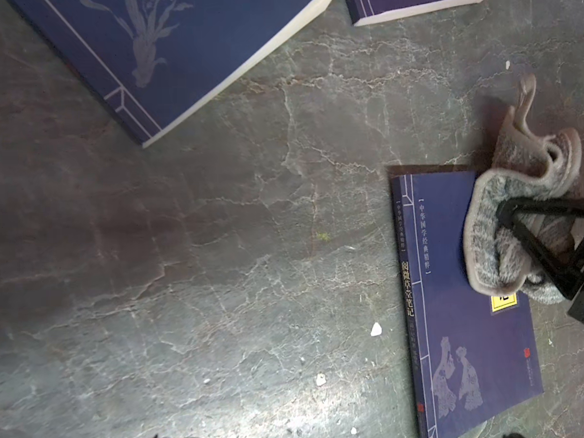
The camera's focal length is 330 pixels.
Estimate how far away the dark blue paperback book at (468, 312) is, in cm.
24.3
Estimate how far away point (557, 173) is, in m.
0.217
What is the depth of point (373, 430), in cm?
22.4
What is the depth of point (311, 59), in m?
0.191
